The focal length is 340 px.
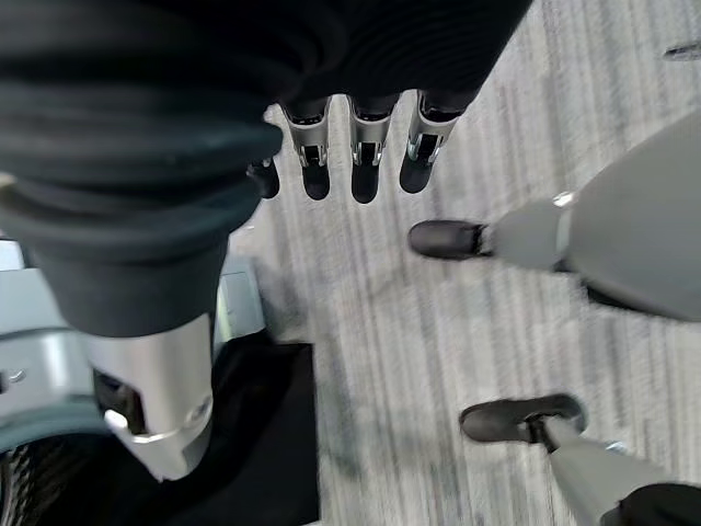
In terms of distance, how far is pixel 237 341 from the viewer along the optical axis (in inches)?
21.17

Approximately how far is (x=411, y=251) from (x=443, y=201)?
0.100 m

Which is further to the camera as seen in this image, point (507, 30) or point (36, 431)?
point (36, 431)

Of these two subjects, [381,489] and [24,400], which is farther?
[381,489]

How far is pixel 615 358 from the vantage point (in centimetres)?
58.4

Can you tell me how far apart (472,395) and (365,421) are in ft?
0.658

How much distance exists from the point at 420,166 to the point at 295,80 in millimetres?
111

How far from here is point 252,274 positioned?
60.8 centimetres

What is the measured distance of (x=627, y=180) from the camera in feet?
0.593

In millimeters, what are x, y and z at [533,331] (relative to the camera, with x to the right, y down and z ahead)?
(339, 88, 588)

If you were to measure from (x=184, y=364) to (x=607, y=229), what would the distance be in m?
0.231

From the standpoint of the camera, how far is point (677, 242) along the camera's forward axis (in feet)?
0.514

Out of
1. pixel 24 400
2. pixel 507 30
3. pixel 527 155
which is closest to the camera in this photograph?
pixel 507 30

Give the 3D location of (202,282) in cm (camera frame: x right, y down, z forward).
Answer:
(-2.4, 0.1, 6.2)

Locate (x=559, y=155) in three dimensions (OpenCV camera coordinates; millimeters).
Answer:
(366, -202, 565)

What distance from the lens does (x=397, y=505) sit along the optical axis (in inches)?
26.18

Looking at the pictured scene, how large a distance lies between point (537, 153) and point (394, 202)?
239 mm

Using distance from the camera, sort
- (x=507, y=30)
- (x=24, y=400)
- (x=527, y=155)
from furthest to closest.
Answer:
1. (x=527, y=155)
2. (x=24, y=400)
3. (x=507, y=30)

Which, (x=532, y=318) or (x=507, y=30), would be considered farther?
(x=532, y=318)

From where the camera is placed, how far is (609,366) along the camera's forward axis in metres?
0.585

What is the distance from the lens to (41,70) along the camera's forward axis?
0.038 metres

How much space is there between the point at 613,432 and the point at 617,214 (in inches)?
24.17

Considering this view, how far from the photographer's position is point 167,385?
0.221ft
